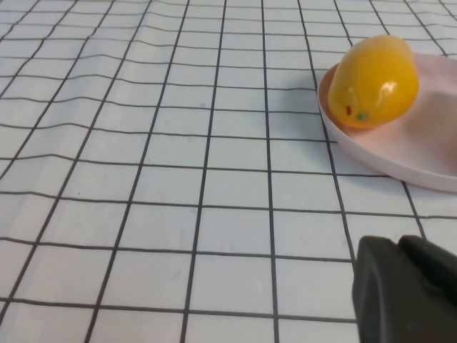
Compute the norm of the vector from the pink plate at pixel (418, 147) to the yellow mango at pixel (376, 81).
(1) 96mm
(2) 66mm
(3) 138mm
(2) 66mm
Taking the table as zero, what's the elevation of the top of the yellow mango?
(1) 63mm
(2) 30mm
(1) 63mm
